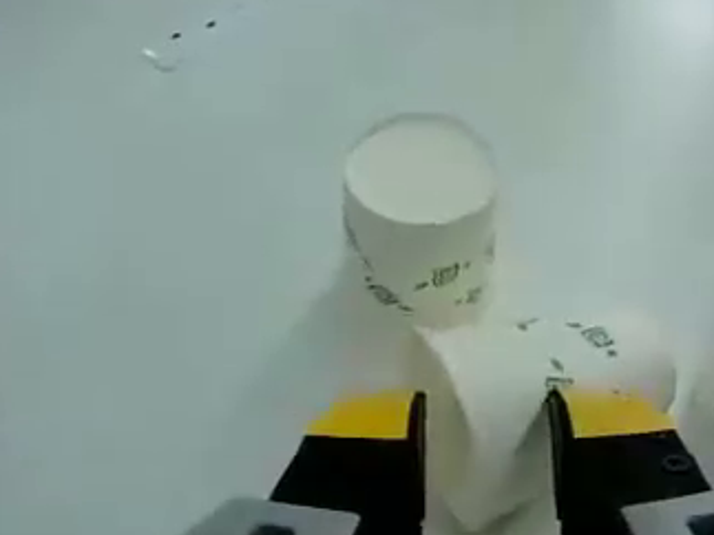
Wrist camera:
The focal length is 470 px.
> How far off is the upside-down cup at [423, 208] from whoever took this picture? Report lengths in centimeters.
14.3 centimeters
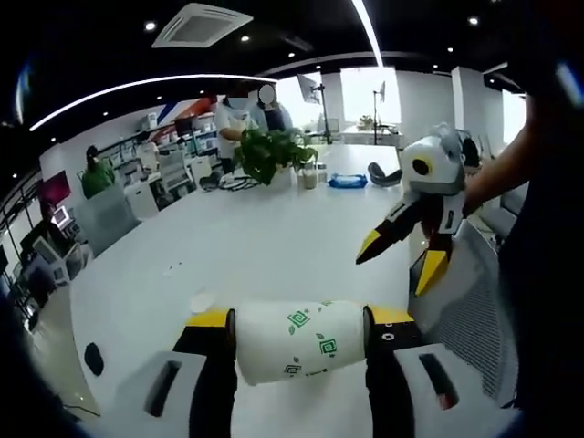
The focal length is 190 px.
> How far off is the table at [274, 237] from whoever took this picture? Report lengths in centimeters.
57.4 centimeters
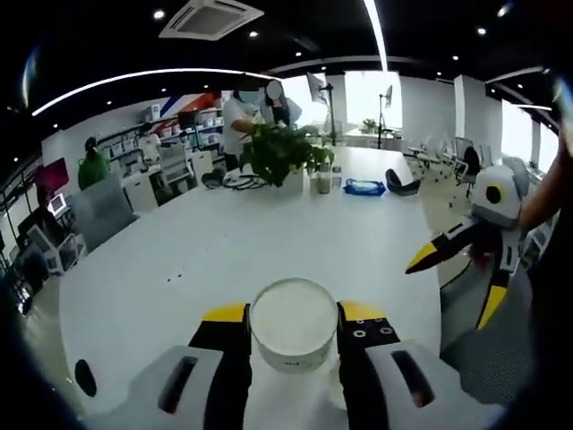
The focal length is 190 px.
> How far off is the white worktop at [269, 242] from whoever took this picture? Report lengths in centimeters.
52.5 centimeters
